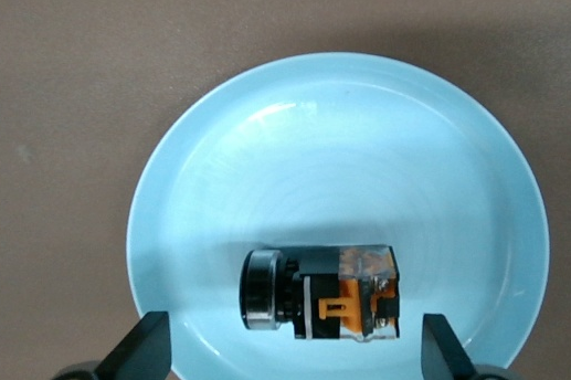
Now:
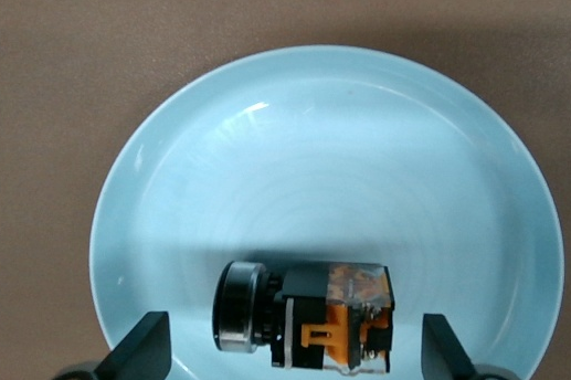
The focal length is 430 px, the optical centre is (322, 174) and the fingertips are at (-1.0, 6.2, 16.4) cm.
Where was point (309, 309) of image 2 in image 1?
[325, 286]
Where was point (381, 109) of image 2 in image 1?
[376, 106]
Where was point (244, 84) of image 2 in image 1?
[253, 92]
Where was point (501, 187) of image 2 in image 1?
[489, 169]
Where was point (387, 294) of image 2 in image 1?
[392, 268]
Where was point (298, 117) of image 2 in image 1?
[303, 118]
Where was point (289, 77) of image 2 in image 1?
[293, 83]
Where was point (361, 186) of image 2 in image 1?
[363, 175]
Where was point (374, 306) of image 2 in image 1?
[382, 279]
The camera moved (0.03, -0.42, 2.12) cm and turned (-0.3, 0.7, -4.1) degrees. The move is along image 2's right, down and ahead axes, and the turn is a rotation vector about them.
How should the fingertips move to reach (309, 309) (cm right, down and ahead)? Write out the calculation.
In image 1: (325, 286)
Lens distortion: small
Corrected for the turn = (325, 286) rotated by (0.3, -0.7, 4.1) degrees = (312, 283)
Parallax in y = 283 - 309 = -26 px
Pixels from centre = 283 - 174 = 109 px
Depth = (focal length * move down - pixels from centre * move ahead) / parallax = (430 * (-0.42) - 109 * 2.12) / (-26) = (-180.6 - 231.08) / (-26) = -411.68 / (-26) = 15.8 cm
Right of the camera = (x - centre x) * depth / focal length = (309 - 322) * 15.8 / 430 = -0.5 cm
Down from the camera = (y - centre y) * depth / focal length = (309 - 174) * 15.8 / 430 = 5.0 cm
From the fingertips = (right, down, depth) - fingertips = (-0.5, 5.0, 15.8) - (-1.0, 6.2, 16.4) = (0.5, -1.2, -0.6) cm
Between the fingers? maybe
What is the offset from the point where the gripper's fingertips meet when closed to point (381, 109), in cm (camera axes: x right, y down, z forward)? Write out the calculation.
In image 1: (376, 106)
Lens distortion: small
Corrected for the turn = (376, 106) rotated by (0.3, -0.7, 4.1) degrees = (376, 108)
Parallax in x = 376 - 381 = -5 px, too small to triangulate
Estimated depth: about 16.4 cm
Right of the camera = (x - centre x) * depth / focal length = (381 - 322) * 16.4 / 430 = 2.3 cm
Down from the camera = (y - centre y) * depth / focal length = (109 - 174) * 16.4 / 430 = -2.5 cm
From the fingertips = (right, down, depth) - fingertips = (2.3, -2.5, 16.4) - (-1.0, 6.2, 16.4) = (3.3, -8.7, 0.0) cm
Between the fingers? no
